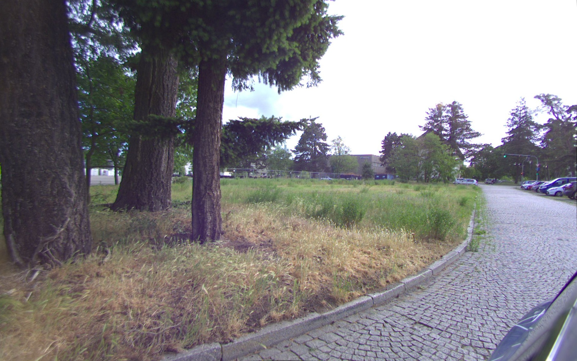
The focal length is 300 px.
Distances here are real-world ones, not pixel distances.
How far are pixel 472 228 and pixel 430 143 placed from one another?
5447 cm

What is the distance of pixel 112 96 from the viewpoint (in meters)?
8.19

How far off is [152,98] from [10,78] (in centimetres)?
361

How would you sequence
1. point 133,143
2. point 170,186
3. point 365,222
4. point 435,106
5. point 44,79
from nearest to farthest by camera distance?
1. point 44,79
2. point 133,143
3. point 170,186
4. point 365,222
5. point 435,106

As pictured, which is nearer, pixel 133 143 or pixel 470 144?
pixel 133 143

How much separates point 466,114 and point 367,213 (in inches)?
3047

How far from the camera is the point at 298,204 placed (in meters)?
9.48

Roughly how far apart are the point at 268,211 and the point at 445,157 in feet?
194

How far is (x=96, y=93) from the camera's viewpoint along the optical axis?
771cm

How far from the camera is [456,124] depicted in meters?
72.2

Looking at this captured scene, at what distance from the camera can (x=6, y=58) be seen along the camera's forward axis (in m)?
2.92

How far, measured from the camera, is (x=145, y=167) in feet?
20.8

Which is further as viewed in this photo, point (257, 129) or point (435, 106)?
point (435, 106)

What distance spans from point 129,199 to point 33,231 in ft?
10.3

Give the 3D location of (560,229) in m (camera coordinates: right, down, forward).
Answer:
(8.38, 1.53, 9.08)

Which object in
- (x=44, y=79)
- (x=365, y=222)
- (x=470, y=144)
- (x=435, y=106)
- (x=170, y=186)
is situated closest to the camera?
(x=44, y=79)

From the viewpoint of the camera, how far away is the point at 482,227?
970 cm

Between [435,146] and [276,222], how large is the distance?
60.9 m

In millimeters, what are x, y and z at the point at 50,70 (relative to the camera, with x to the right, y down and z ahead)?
(-2408, -1057, 3076)

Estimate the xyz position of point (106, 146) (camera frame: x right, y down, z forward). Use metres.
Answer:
(-4.92, -0.82, 8.25)

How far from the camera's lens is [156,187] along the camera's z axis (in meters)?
6.42

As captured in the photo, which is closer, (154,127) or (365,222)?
(154,127)

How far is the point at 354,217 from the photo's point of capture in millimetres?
8746
